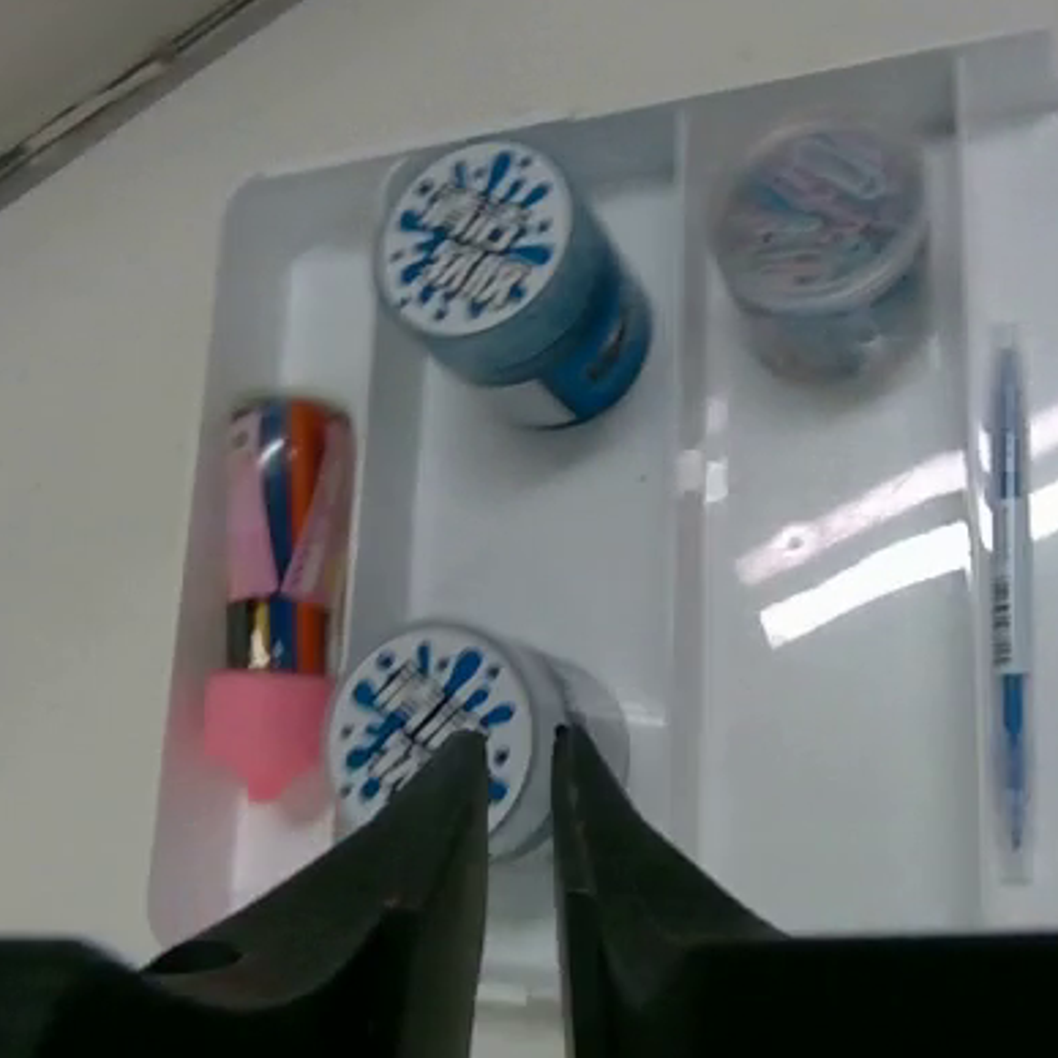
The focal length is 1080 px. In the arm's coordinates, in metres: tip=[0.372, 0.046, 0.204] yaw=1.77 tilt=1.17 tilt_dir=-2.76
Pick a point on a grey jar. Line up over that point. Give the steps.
Grey jar: at (827, 235)
Going straight down, the gripper lands at: (784, 822)
Error right in the picture ≈ 0.031 m
Error up in the picture ≈ 0.148 m
Picture right, in the arm's axes = (cos(yaw), sin(yaw)) = (cos(1.77), sin(1.77)) = (-0.198, 0.980)
Picture up, in the arm's axes = (-sin(yaw), cos(yaw)) = (-0.980, -0.198)
Move = error right × picture right + error up × picture up = 0.031 × (-0.198, 0.980) + 0.148 × (-0.980, -0.198) = (-0.151, 0.001) m
New position = tip + move = (0.372, 0.046) + (-0.151, 0.001) = (0.221, 0.047) m
Distance to move = √((-0.151)² + 0.001²) = 0.151 m
Lined up to begin with (within 0.02 m)? 0.151 ≥ 0.02, so no
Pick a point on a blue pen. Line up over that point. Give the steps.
Blue pen: at (1004, 603)
Going straight down, the gripper lands at: (784, 822)
Error right in the picture ≈ 0.063 m
Error up in the picture ≈ 0.057 m
Picture right, in the arm's axes = (cos(yaw), sin(yaw)) = (cos(1.77), sin(1.77)) = (-0.198, 0.980)
Picture up, in the arm's axes = (-sin(yaw), cos(yaw)) = (-0.980, -0.198)
Move = error right × picture right + error up × picture up = 0.063 × (-0.198, 0.980) + 0.057 × (-0.980, -0.198) = (-0.068, 0.050) m
New position = tip + move = (0.372, 0.046) + (-0.068, 0.050) = (0.304, 0.096) m
Distance to move = √((-0.068)² + 0.050²) = 0.084 m
Lined up to begin with (within 0.02 m)? 0.084 ≥ 0.02, so no
